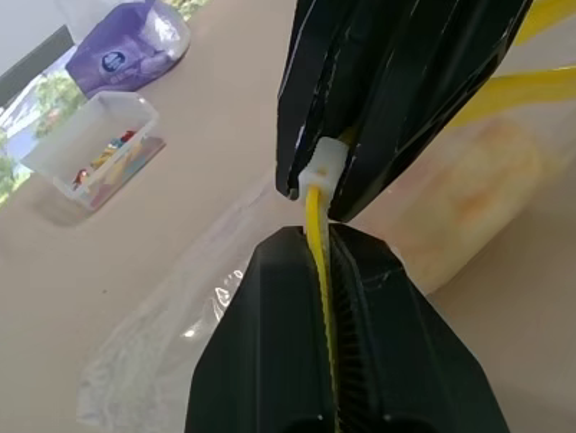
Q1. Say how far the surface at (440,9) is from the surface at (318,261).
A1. Around 4.6 centimeters

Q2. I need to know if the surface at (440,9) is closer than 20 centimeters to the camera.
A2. Yes

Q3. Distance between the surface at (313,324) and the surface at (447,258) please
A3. Around 12.9 centimeters

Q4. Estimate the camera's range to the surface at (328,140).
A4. Around 9.9 centimeters

